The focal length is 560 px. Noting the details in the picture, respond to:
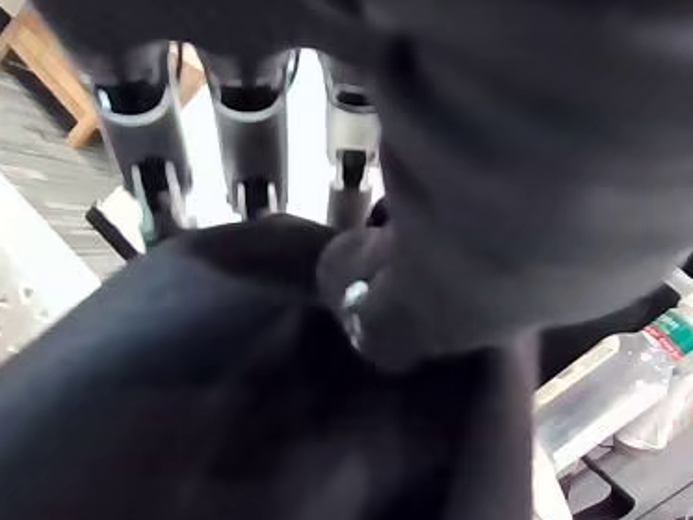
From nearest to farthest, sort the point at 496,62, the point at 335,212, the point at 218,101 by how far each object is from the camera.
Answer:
the point at 496,62
the point at 218,101
the point at 335,212

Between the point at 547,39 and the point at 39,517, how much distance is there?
0.235 ft

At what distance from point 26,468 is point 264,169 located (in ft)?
0.221

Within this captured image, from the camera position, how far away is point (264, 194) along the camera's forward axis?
0.116 m

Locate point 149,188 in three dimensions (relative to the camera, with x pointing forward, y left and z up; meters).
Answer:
(0.107, 0.038, 0.013)

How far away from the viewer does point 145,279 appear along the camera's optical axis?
0.084 m

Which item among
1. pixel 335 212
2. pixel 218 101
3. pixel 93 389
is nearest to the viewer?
pixel 93 389

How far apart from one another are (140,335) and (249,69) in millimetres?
43

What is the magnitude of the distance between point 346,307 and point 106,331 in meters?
0.034

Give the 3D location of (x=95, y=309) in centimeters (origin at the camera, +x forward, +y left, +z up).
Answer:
(8.1, 3.7, -0.7)

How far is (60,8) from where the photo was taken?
7.0cm

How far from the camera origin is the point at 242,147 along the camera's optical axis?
0.106 meters

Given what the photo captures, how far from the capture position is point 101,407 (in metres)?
0.070

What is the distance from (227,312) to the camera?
0.083 m

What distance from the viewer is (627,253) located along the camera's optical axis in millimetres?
62

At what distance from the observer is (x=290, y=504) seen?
0.072 m

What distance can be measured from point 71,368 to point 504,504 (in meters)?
0.063

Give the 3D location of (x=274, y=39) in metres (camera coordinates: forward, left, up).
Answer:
(0.071, 0.009, 0.027)

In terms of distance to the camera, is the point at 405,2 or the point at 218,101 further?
the point at 218,101

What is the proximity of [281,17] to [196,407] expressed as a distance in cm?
5.1

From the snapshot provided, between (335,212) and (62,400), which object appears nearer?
(62,400)

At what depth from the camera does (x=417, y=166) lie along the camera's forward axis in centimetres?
6.2

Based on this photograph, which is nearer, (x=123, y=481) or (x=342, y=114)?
(x=123, y=481)
